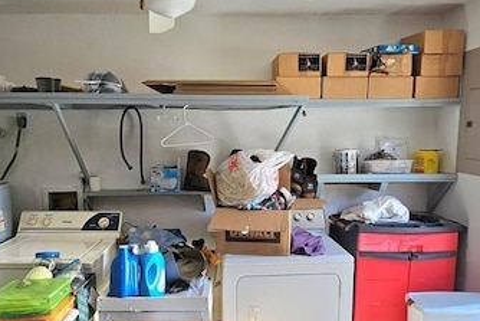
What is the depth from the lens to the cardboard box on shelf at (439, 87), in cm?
244.5
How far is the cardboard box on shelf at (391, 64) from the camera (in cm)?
242.8
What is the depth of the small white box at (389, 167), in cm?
259.4
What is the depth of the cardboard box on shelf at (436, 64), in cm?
243.2
